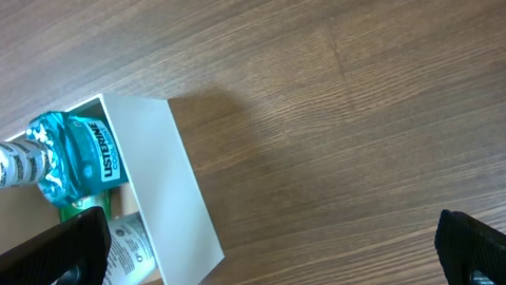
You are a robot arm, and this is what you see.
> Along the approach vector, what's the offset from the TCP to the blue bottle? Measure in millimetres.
145 millimeters
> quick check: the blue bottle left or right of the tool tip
left
